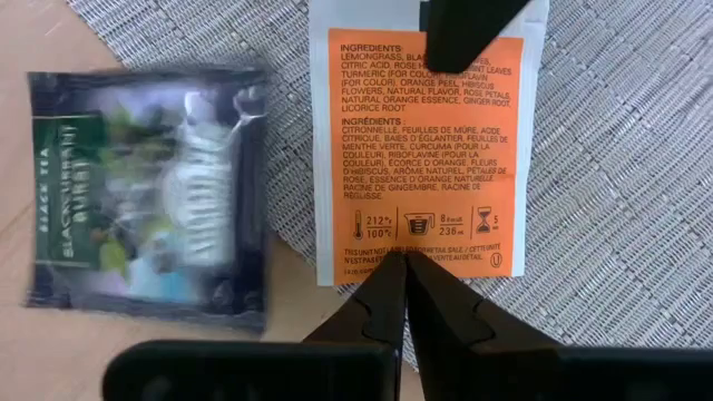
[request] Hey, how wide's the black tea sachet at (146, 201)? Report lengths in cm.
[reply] Approximately 6.0 centimeters
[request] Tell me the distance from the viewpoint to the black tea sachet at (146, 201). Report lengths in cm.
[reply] Approximately 9.9 centimeters
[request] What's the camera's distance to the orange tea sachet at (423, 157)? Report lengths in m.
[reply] Approximately 0.105 meters
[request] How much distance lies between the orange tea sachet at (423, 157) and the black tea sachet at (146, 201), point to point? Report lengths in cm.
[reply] Approximately 7.9 centimeters
